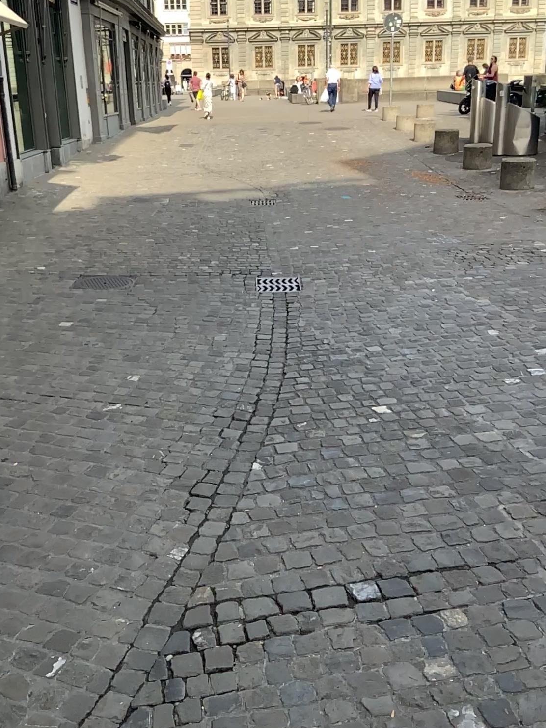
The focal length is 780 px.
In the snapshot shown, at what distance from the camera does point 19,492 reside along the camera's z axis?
10.5ft

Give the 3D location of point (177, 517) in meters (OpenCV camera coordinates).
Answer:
(-0.37, 0.59, 3.05)

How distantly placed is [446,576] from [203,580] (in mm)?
803

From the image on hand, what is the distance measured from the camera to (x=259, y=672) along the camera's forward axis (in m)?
2.22

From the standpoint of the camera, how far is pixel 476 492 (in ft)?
10.3

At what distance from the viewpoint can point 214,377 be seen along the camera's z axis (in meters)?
4.48

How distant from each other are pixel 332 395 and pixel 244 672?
6.91 ft

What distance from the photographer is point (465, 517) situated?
296cm

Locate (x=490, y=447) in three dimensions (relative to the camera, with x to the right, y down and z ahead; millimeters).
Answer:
(958, 368, 3499)

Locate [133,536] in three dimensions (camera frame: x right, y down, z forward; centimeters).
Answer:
(-52, 64, 292)

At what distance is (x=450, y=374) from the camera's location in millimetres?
4372

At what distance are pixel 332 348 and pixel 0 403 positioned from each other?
1.98m

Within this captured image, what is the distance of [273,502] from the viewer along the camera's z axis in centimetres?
315

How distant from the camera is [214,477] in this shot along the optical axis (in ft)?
11.1

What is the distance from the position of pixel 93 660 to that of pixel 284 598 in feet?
2.04

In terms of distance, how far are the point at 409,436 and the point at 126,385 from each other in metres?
1.63

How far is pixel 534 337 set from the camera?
16.1ft
